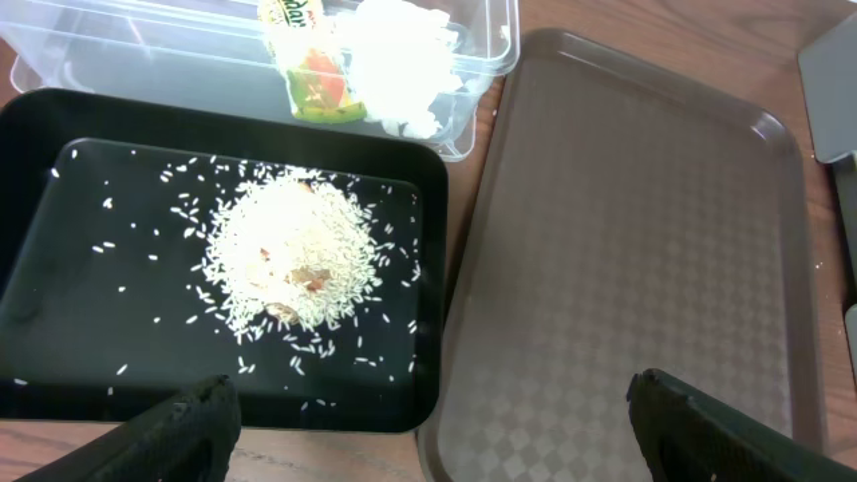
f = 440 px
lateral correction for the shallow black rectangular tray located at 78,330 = left
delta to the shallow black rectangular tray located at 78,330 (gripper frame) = left 21.2 cm, down 8.8 cm, forward 13.7 cm
